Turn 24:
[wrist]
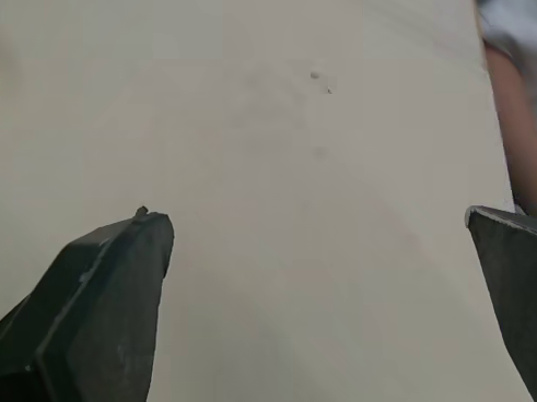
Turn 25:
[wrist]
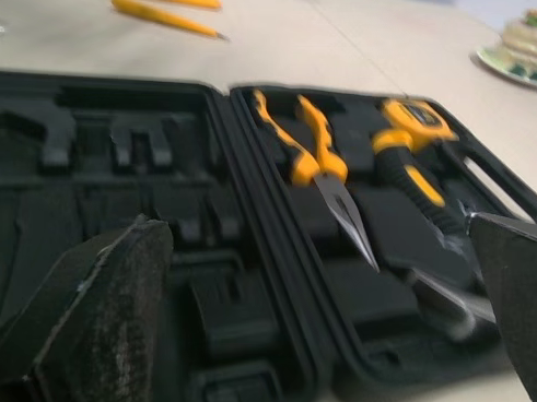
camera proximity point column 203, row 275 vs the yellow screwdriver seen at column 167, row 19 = point column 203, row 275
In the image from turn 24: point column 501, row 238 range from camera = 8.3 cm
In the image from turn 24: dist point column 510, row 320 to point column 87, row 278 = 7.6 cm
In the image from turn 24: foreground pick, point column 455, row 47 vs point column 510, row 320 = point column 510, row 320
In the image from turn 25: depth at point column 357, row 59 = 48.3 cm
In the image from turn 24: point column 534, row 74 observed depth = 48.8 cm
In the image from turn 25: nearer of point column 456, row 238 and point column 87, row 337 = point column 87, row 337
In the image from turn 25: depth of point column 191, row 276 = 19.2 cm
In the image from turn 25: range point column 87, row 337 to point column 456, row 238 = 20.0 cm
